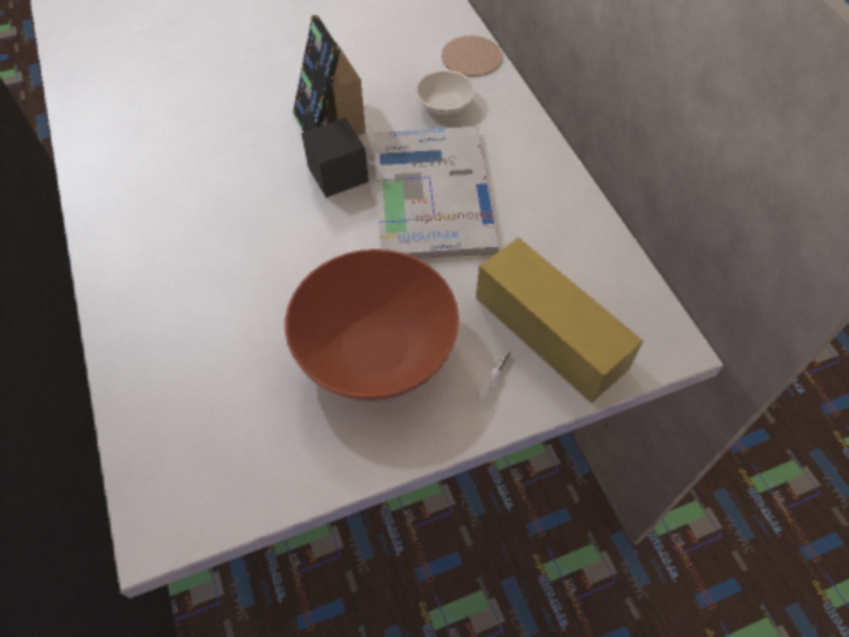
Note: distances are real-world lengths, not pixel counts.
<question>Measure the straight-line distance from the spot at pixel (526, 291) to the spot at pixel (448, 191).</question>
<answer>22.1cm.</answer>
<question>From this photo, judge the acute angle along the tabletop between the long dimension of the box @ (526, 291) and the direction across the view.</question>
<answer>49°.</answer>
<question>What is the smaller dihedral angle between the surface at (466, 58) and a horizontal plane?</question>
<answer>0°.</answer>
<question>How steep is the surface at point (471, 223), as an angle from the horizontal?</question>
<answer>0°.</answer>
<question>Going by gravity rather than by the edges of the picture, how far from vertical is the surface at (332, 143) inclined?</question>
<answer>90°.</answer>
